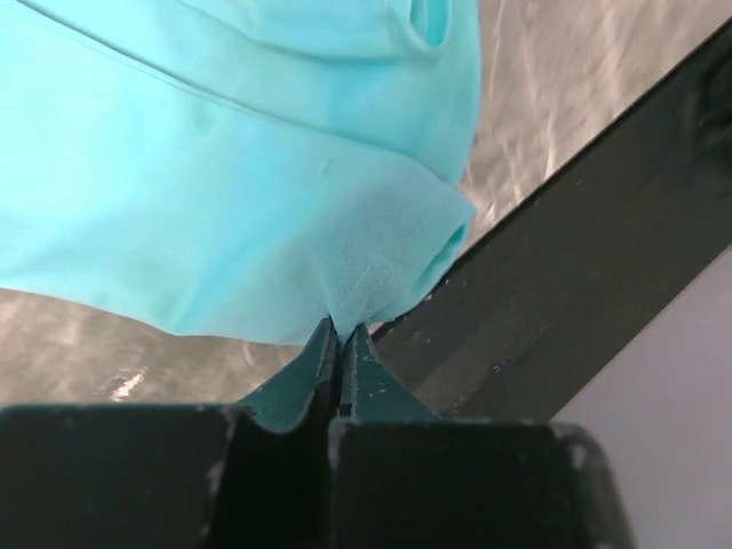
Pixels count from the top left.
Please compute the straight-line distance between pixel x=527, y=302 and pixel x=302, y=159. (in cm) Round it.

About 14 cm.

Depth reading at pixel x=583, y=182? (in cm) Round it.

About 24 cm.

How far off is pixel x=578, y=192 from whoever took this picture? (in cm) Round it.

About 24 cm.

